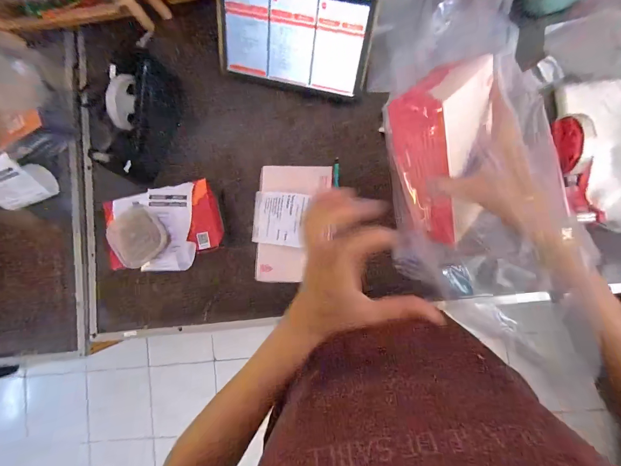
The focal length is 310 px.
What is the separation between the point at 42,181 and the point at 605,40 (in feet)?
3.264

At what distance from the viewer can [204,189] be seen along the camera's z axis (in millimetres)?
491

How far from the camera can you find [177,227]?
0.473 m

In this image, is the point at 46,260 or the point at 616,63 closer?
the point at 616,63

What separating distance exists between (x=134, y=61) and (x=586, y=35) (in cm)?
75.9

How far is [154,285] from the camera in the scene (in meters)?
0.553

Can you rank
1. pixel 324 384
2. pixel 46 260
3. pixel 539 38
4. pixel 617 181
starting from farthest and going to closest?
pixel 46 260 > pixel 539 38 > pixel 617 181 > pixel 324 384

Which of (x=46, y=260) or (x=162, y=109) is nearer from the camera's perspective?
(x=162, y=109)

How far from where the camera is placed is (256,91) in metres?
0.562

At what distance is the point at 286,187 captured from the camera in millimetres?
477

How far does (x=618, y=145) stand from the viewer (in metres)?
0.455

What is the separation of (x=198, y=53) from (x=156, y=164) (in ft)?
0.668

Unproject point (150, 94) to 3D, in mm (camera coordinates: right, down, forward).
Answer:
(-264, -228, 508)

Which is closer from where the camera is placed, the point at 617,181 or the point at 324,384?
the point at 324,384

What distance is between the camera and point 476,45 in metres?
0.500

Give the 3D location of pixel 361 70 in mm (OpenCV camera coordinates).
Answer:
(83, -261, 497)

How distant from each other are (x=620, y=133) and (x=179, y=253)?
0.673 metres

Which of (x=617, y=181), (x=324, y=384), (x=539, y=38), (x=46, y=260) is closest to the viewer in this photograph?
(x=324, y=384)

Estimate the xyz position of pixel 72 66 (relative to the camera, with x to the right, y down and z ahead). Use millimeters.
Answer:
(-446, -313, 578)

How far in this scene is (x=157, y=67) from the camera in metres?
0.505

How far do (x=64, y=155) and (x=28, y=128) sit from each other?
6.2 centimetres

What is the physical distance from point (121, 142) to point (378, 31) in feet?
1.539

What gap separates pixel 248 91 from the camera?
562mm
